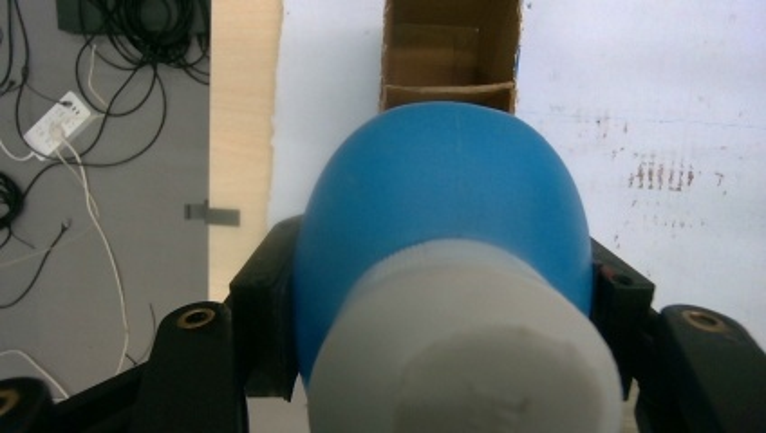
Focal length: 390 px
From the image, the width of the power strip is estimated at 0.11 m.
